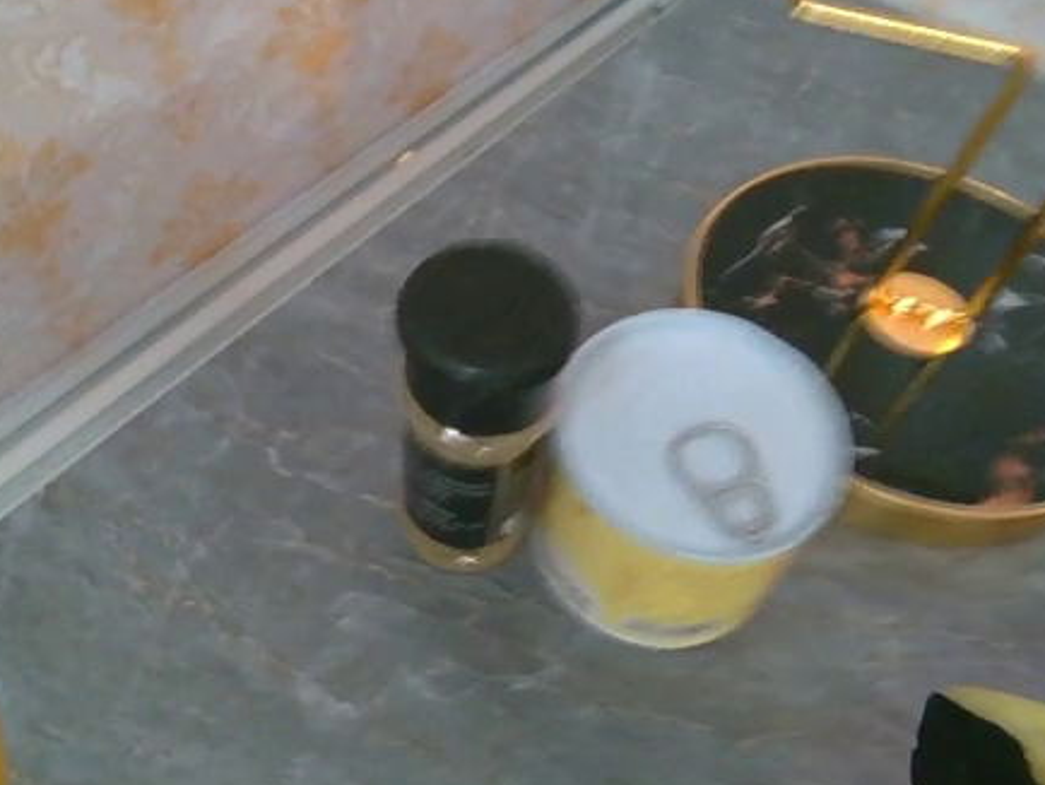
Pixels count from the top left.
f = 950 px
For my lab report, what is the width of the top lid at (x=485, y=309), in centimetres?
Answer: 3.8 centimetres
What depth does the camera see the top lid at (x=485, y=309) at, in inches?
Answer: 8.2 inches
